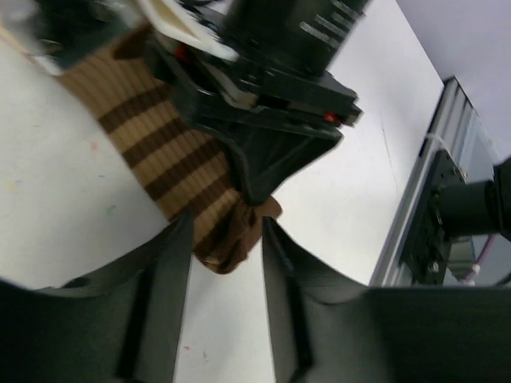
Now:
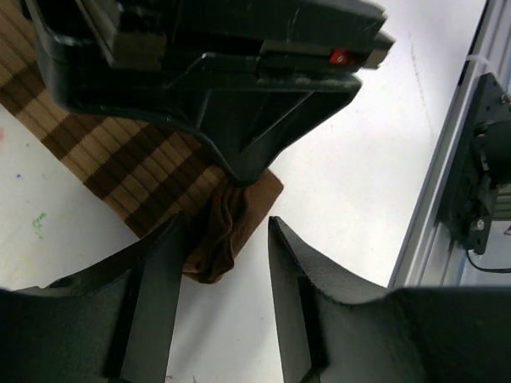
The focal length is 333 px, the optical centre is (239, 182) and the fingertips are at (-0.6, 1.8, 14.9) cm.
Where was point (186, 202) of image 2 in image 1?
[213, 211]
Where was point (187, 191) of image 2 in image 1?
[214, 203]
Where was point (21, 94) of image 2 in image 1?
[115, 121]
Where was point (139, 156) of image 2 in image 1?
[183, 174]
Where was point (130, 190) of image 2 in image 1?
[176, 196]
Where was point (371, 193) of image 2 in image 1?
[347, 229]
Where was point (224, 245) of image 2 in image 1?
[240, 242]
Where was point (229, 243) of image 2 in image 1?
[244, 241]
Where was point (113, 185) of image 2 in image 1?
[164, 191]
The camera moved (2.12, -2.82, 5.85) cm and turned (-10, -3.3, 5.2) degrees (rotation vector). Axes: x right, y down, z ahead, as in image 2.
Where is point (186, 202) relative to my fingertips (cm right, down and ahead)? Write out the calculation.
Match in image 1: (213, 211)
Lens distortion: small
With the camera's turn undone = (213, 211) rotated by (10, 3.3, -5.2) degrees = (232, 154)
Disparity in y = 154 - 202 = -48 px
Pixels from centre = 154 - 182 = -28 px
Depth = (focal length * move down - pixels from centre * move ahead) / disparity = (333 * (-2.82) - (-28) * 5.85) / (-48) = (-939.06 - (-163.8)) / (-48) = -775.26 / (-48) = 16.2 cm
Right of the camera = (x - centre x) * depth / focal length = (186 - 239) * 16.2 / 333 = -2.6 cm
Down from the camera = (y - centre y) * depth / focal length = (202 - 182) * 16.2 / 333 = 1.0 cm
From the fingertips = (right, down, depth) - fingertips = (-2.6, 1.0, 16.2) - (-0.6, 1.8, 14.9) = (-2.0, -0.8, 1.3) cm
Would closing now pinch that exact spot? maybe
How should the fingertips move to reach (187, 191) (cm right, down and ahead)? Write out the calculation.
Match in image 1: (214, 203)
Lens distortion: small
With the camera's turn undone = (214, 203) rotated by (10, 3.3, -5.2) degrees = (233, 146)
Disparity in x = 233 - 187 = 46 px
Pixels from centre = 233 - 239 = -6 px
Depth = (focal length * move right - pixels from centre * move ahead) / disparity = (333 * 2.12 - (-6) * 5.85) / 46 = (705.96 - (-35.1)) / 46 = 741.06 / 46 = 16.1 cm
Right of the camera = (x - centre x) * depth / focal length = (187 - 239) * 16.1 / 333 = -2.5 cm
Down from the camera = (y - centre y) * depth / focal length = (191 - 182) * 16.1 / 333 = 0.4 cm
From the fingertips = (right, down, depth) - fingertips = (-2.5, 0.4, 16.1) - (-0.6, 1.8, 14.9) = (-1.9, -1.4, 1.2) cm
Would closing now pinch that exact spot? no
